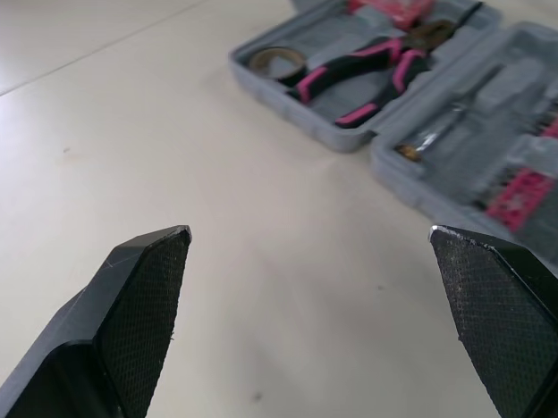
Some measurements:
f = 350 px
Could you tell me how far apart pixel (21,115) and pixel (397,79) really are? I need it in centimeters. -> Close to 26.2 centimeters.
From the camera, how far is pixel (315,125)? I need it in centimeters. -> About 21.9 centimeters.
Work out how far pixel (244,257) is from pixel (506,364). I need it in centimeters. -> The distance is about 12.8 centimeters.
